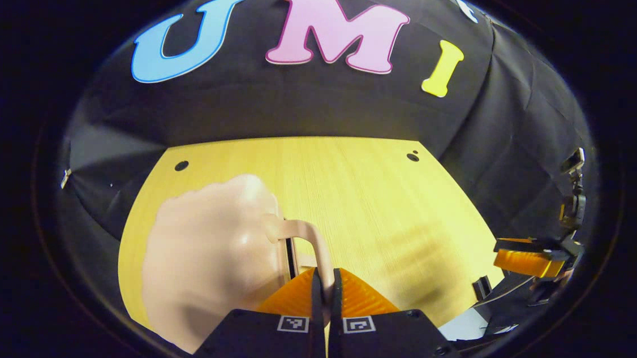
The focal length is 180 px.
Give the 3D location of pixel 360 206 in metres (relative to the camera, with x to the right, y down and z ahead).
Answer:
(0.103, 0.075, 0.438)

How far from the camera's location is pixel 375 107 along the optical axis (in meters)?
0.581

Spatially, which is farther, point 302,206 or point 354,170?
point 354,170

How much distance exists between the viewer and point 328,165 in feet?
1.789

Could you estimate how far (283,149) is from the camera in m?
0.580

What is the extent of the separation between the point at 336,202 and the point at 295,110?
0.354 metres

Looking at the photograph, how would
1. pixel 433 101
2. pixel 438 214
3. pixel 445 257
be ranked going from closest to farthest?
pixel 445 257 < pixel 438 214 < pixel 433 101

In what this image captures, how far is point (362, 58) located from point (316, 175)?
0.413 m

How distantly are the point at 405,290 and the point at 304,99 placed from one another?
62.1 centimetres

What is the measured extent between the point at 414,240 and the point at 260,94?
0.604m

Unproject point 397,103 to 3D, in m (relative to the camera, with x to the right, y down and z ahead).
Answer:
(0.278, -0.318, 0.569)

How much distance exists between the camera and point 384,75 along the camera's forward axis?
46.2cm

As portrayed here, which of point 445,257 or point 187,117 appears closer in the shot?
point 445,257

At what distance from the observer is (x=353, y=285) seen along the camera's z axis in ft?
0.326

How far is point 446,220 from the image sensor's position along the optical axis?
424 mm

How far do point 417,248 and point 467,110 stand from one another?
0.697 meters

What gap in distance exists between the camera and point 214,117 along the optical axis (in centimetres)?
49.2

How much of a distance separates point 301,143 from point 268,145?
0.112 metres

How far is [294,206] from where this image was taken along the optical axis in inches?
16.32

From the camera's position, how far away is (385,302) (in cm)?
7.4

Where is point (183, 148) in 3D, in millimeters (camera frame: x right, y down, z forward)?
(-509, -138, 541)

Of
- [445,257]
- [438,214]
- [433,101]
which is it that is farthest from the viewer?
[433,101]

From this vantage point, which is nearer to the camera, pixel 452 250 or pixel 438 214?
pixel 452 250
